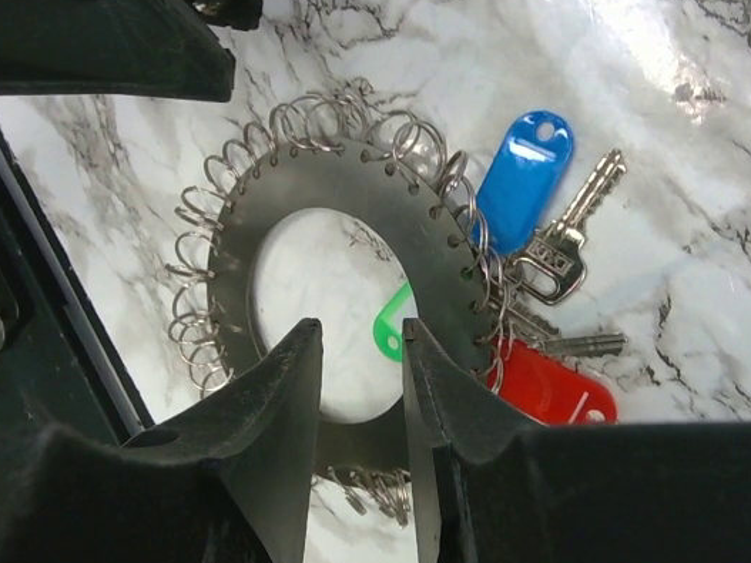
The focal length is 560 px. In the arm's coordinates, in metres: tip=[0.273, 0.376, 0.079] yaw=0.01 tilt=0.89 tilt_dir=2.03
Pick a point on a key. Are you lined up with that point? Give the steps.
Key: pixel (552, 252)
Where the gripper would land if lowered vertically: (432, 301)
Offset right in the image ≈ 0.037 m
Offset up in the image ≈ 0.017 m
Image right, in the arm's axes = (cos(yaw), sin(yaw)) = (cos(0.01), sin(0.01)) = (1.000, 0.010)
Image up, in the arm's axes = (-sin(yaw), cos(yaw)) = (-0.010, 1.000)
Move = offset right * image right + offset up * image up = 0.037 * (1.000, 0.010) + 0.017 * (-0.010, 1.000) = (0.037, 0.017) m
Target = tip + move = (0.273, 0.376) + (0.037, 0.017) = (0.310, 0.393) m
Distance to move = sqrt(0.037^2 + 0.017^2) = 0.041 m
Lined up (within 0.02 m)? 0.041 >= 0.02, so no
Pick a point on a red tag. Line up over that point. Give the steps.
Red tag: pixel (542, 388)
Where the gripper would land if lowered vertically: (432, 301)
Offset right in the image ≈ 0.036 m
Offset up in the image ≈ -0.029 m
Image right, in the arm's axes = (cos(yaw), sin(yaw)) = (cos(0.01), sin(0.01)) = (1.000, 0.010)
Image up, in the arm's axes = (-sin(yaw), cos(yaw)) = (-0.010, 1.000)
Move = offset right * image right + offset up * image up = 0.036 * (1.000, 0.010) + (-0.029) * (-0.010, 1.000) = (0.036, -0.029) m
Target = tip + move = (0.273, 0.376) + (0.036, -0.029) = (0.309, 0.347) m
Distance to move = sqrt(0.036^2 + (-0.029)^2) = 0.046 m
Lined up before the move (within 0.02 m)? 0.046 >= 0.02, so no
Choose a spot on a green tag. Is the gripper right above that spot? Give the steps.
Green tag: pixel (386, 325)
Where the gripper would land if lowered vertically: (432, 301)
Offset right in the image ≈ -0.024 m
Offset up in the image ≈ -0.014 m
Image right, in the arm's axes = (cos(yaw), sin(yaw)) = (cos(0.01), sin(0.01)) = (1.000, 0.010)
Image up, in the arm's axes = (-sin(yaw), cos(yaw)) = (-0.010, 1.000)
Move = offset right * image right + offset up * image up = -0.024 * (1.000, 0.010) + (-0.014) * (-0.010, 1.000) = (-0.024, -0.014) m
Target = tip + move = (0.273, 0.376) + (-0.024, -0.014) = (0.249, 0.362) m
Distance to move = sqrt((-0.024)^2 + (-0.014)^2) = 0.028 m
Lined up (within 0.02 m)? 0.028 >= 0.02, so no
